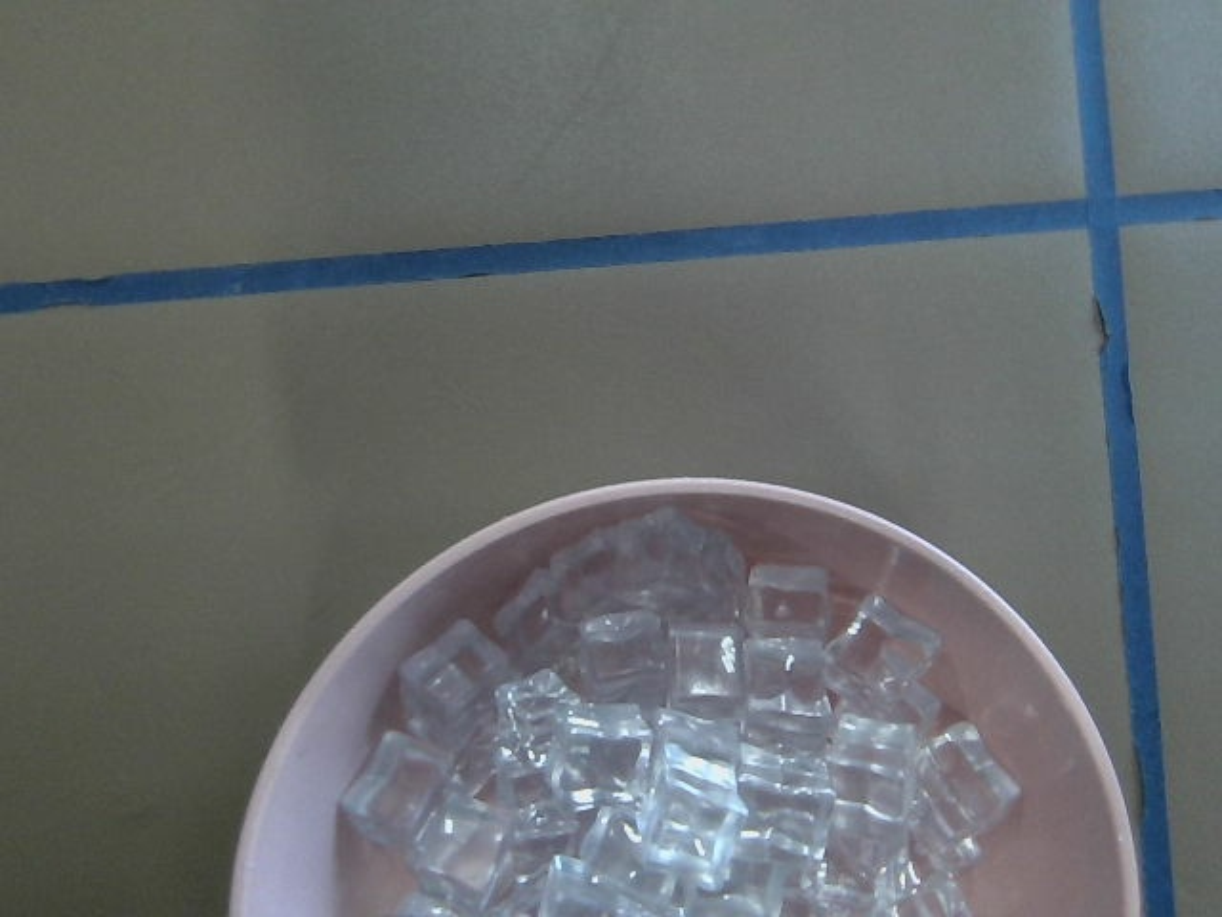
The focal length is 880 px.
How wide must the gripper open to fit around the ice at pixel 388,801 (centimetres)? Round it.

The ice at pixel 388,801: about 2 centimetres.

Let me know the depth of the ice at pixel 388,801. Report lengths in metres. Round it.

Close to 0.24 metres.

